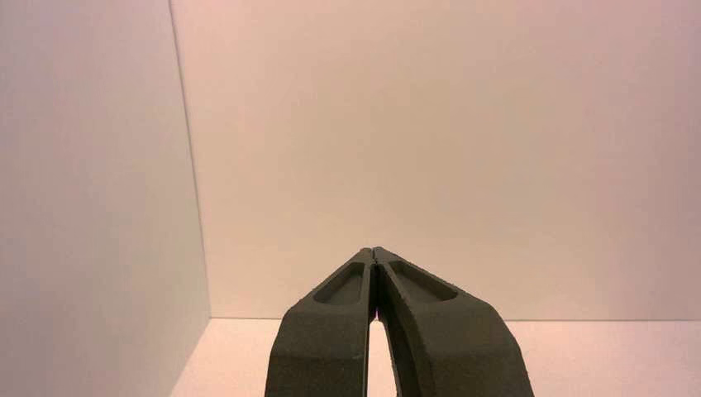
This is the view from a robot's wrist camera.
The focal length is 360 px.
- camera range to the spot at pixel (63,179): 13.5 in
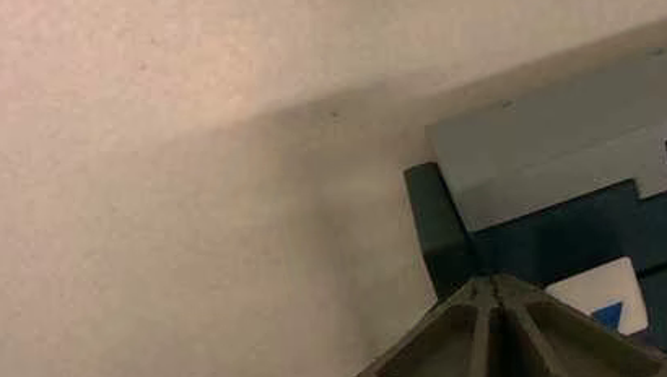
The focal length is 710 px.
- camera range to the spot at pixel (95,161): 9.3 in
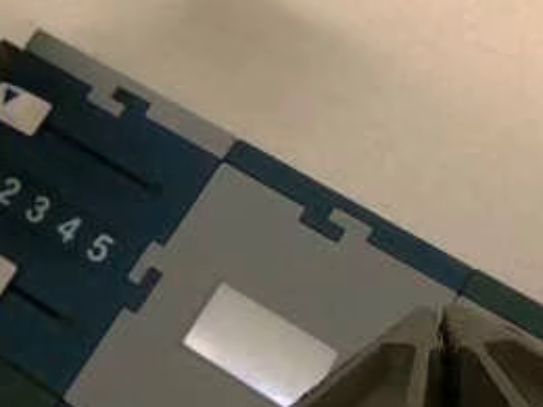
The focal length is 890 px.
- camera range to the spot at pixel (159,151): 13.2 in
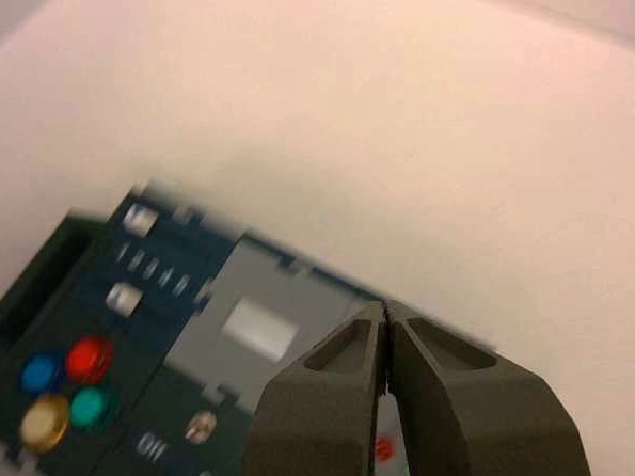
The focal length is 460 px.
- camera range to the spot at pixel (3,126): 22.3 in
